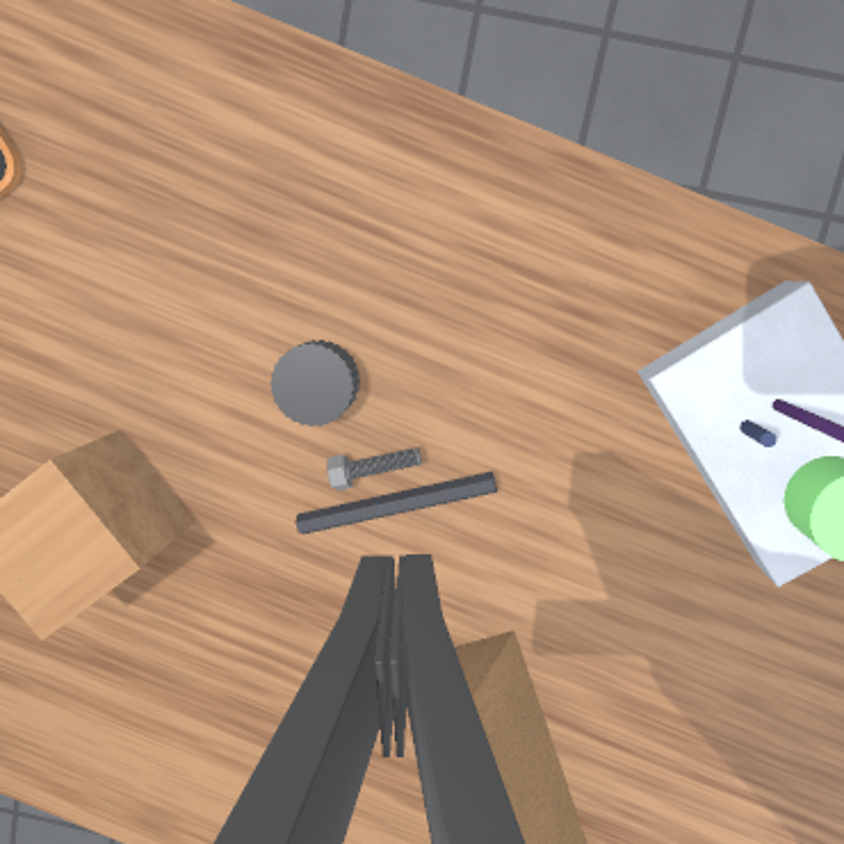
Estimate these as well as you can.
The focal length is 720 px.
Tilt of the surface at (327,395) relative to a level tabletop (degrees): 0
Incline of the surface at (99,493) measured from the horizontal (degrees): 90
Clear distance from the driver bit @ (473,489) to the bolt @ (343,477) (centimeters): 0.7
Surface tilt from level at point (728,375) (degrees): 0
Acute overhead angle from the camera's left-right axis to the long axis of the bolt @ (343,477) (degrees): 13
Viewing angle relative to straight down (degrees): 13
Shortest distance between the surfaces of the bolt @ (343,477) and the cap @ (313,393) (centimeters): 1.5
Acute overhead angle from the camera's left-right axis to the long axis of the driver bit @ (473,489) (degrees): 14
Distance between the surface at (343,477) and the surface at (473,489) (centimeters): 5.3
